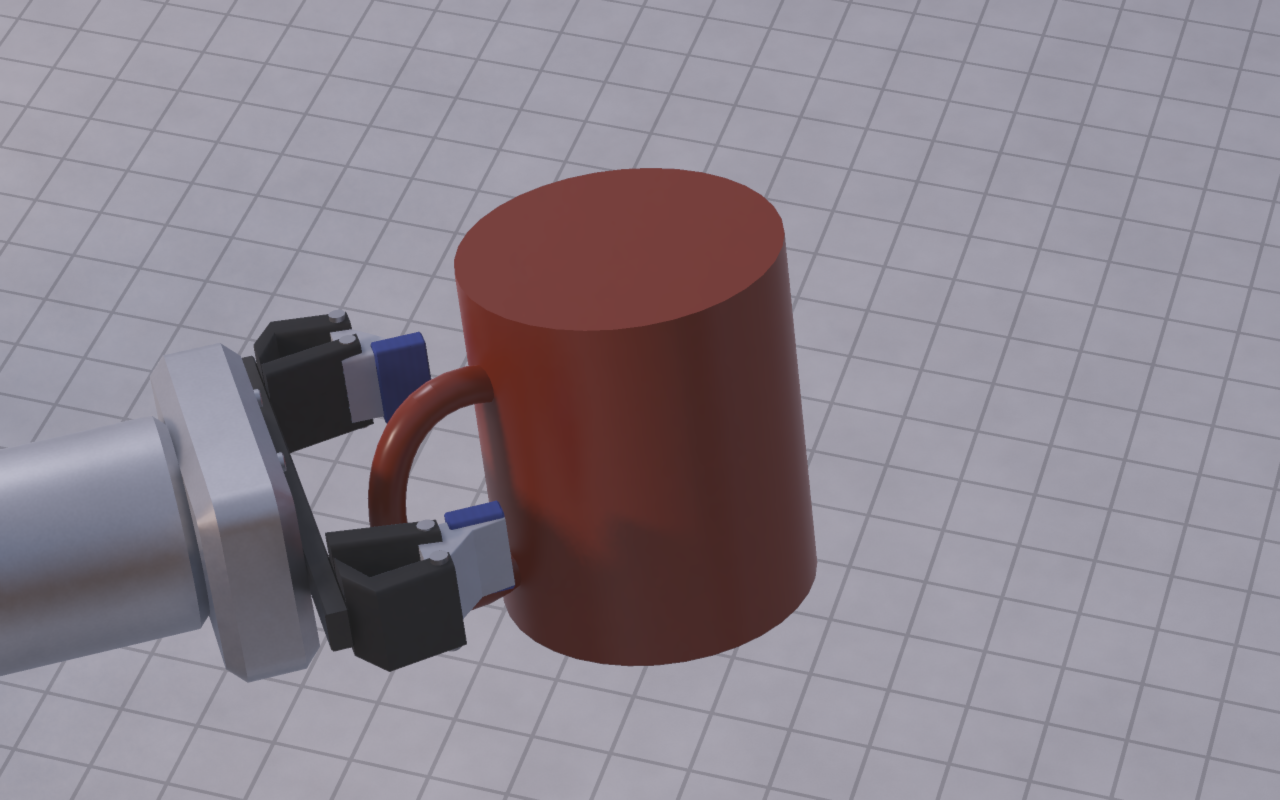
- At what distance from the camera does the mug located at 630,414 appear?
- 3.1 ft
- If you stretched a string from point 409,160 straight to the mug located at 630,414, how long would it be?
- 5.9 ft
- If I'm looking through this camera, how far away is point 454,359?
- 8.4 ft
- How much distance separates the camera from point 39,675?
- 7.7 ft
- Depth of point 782,586 from the viewer?
- 3.3 ft
- Give me the depth of point 208,641.
- 7.8 ft
